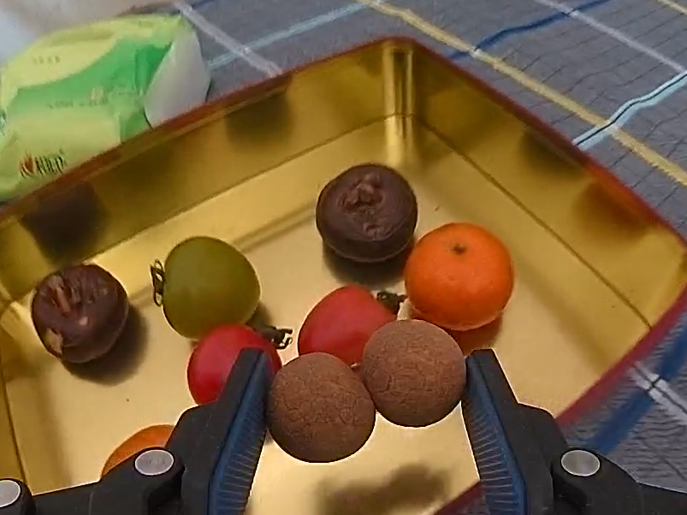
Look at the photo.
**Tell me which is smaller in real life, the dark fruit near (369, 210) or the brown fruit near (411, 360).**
the brown fruit

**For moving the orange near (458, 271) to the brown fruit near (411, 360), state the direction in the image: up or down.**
down

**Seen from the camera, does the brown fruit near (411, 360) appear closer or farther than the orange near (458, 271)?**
closer

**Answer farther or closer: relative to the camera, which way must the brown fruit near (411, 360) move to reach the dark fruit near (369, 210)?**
farther

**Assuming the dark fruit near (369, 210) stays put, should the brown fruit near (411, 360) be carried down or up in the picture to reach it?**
up

